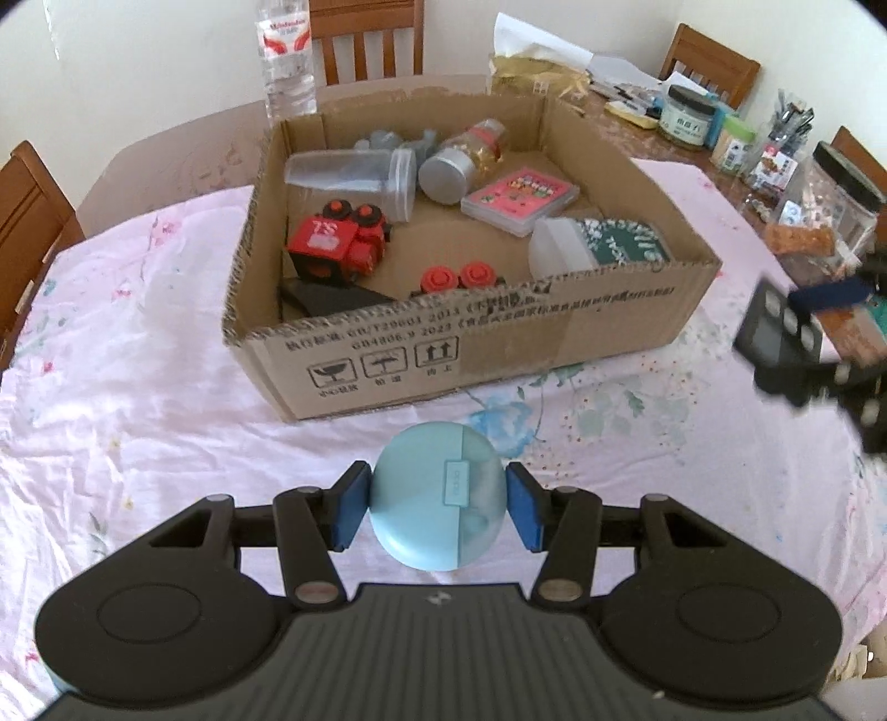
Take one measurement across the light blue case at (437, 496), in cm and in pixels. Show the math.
Real span ≈ 5.5 cm
Opposite edges: (437, 421), (437, 572)
Apparent span = 572 − 421 = 151 px
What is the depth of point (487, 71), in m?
1.049
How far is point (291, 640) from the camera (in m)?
0.046
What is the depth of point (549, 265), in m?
0.217
